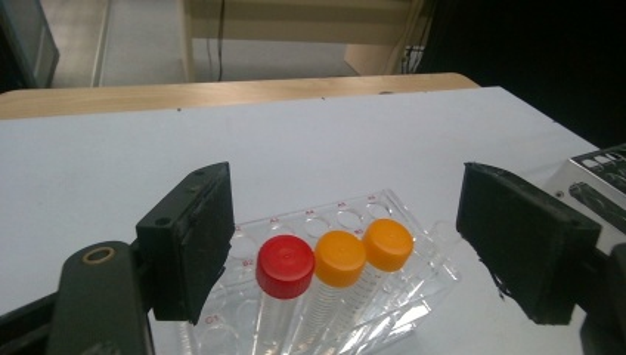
Question: I'm about to grab the red cap @ <285, 261>. How wide is it? Tell me briefly.
Answer: Maybe 2.0 cm.

Question: If I'm looking through this camera, how far away is the orange cap @ <340, 249>? Tell me briefly.
Answer: Maybe 12.7 cm.

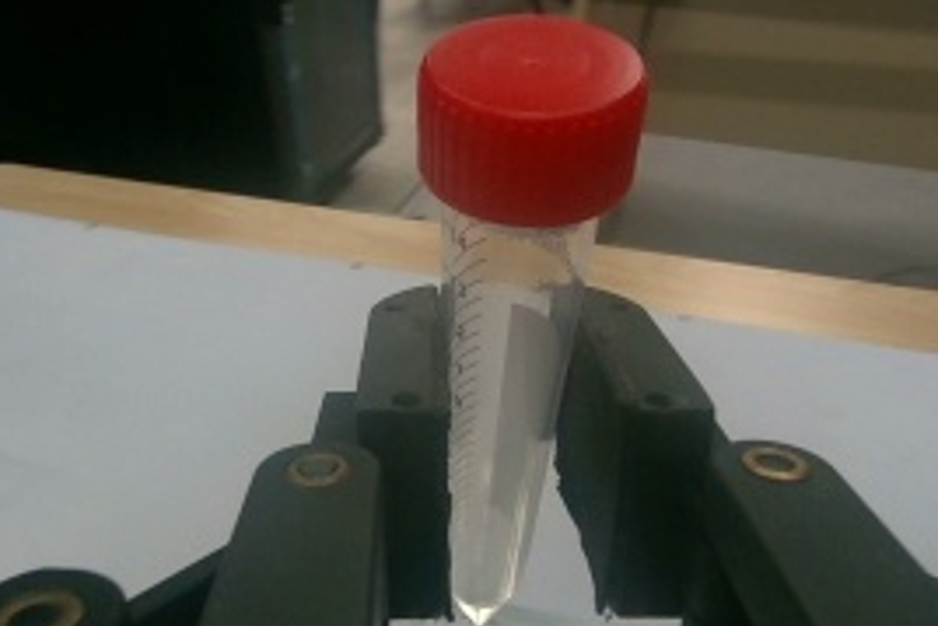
Question: If I'm looking through this camera, how far away is the red cap? Tell me briefly.
Answer: Maybe 6.4 cm.

